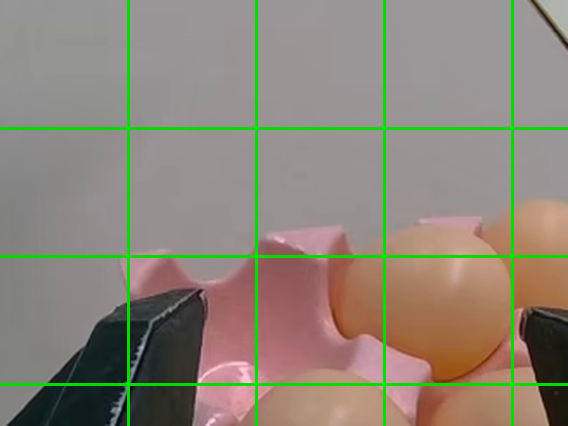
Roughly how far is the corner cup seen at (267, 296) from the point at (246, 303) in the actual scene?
0.5 cm

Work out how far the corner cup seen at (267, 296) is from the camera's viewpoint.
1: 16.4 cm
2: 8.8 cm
1

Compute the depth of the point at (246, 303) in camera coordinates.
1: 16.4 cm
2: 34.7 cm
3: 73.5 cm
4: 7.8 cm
1

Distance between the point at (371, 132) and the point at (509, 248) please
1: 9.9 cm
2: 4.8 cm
1

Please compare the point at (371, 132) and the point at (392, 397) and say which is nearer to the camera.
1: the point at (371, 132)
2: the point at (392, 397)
2

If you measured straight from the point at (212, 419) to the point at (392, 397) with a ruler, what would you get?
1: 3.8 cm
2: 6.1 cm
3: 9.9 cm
1

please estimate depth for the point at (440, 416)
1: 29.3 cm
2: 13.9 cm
2

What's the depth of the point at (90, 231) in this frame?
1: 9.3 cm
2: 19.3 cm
2

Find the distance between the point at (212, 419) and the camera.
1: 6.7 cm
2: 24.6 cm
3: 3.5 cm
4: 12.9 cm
4

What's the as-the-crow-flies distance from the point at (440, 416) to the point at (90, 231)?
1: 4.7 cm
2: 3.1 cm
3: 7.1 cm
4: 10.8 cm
4

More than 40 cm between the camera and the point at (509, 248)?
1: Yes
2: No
2

